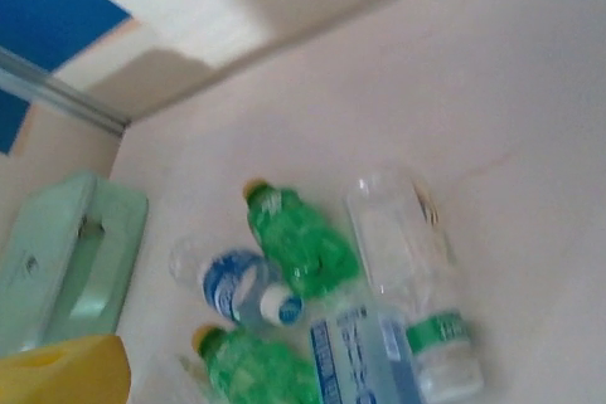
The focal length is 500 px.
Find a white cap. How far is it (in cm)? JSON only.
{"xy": [280, 305], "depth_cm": 39.9}
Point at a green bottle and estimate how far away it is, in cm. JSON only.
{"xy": [294, 234], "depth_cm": 40.2}
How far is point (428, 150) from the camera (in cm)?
42.6
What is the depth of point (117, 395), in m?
0.092
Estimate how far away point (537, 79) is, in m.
0.388
